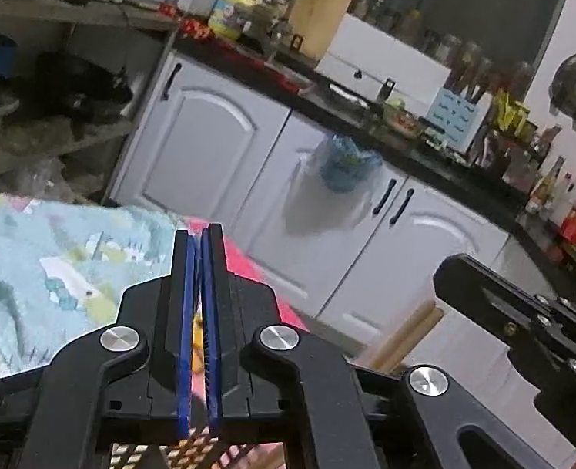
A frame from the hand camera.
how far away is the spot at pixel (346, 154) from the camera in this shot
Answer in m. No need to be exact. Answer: About 1.29 meters.
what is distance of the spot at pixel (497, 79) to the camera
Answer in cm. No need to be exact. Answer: It's about 179 centimeters away.
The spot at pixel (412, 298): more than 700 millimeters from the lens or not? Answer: yes
